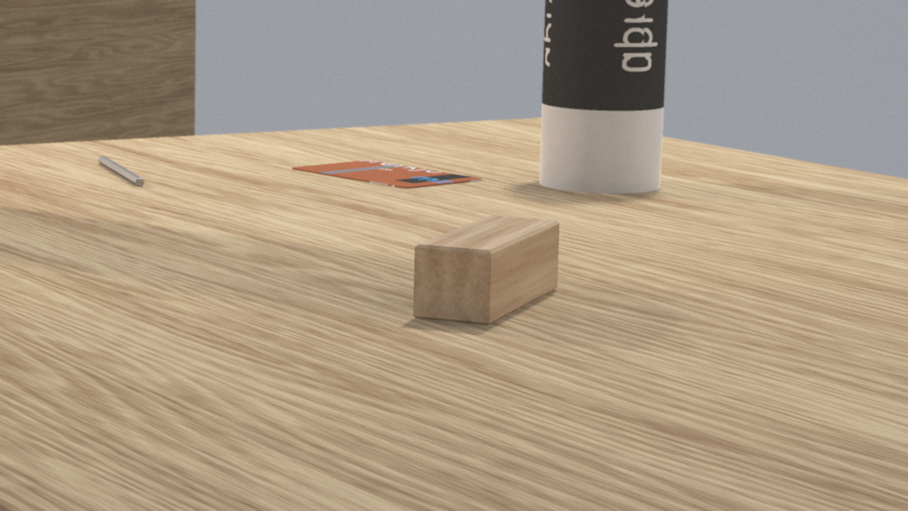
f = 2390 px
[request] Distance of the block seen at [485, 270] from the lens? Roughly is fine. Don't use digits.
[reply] Eighty-two centimetres.
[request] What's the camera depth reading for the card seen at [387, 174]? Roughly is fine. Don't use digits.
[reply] One hundred twenty centimetres.
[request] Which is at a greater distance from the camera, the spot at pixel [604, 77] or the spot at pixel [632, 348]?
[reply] The spot at pixel [604, 77].
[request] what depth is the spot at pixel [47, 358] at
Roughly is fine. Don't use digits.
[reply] Seventy-six centimetres.
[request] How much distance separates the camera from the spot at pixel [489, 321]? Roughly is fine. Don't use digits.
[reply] Eighty-three centimetres.
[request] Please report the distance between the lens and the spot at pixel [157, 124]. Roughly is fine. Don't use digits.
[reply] Six hundred twenty-four centimetres.
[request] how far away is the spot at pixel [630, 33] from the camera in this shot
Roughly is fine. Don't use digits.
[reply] One hundred fifteen centimetres.
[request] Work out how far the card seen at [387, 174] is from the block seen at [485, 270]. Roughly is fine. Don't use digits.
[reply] Thirty-eight centimetres.
